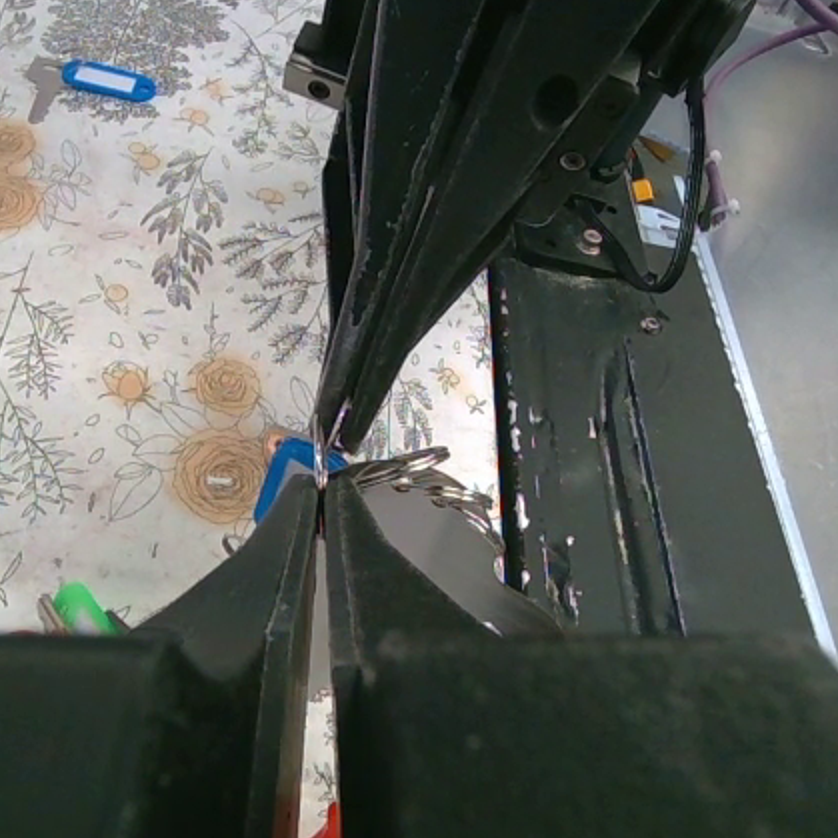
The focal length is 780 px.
If you cut the photo vertically between the blue-tagged key at (295, 457) and the blue tag at (89, 77), would the blue tag at (89, 77) be on the left-hand piece?
yes
Pulled directly away from the camera, would the blue tag at (89, 77) lead the way ahead of the blue-tagged key at (295, 457)?
yes
Suppose someone insists the blue-tagged key at (295, 457) is not farther from the camera than the blue tag at (89, 77). Are they wrong or right?
right
Exchanging the blue-tagged key at (295, 457) with the blue tag at (89, 77), does the blue-tagged key at (295, 457) travel toward the image's left or right side?
left
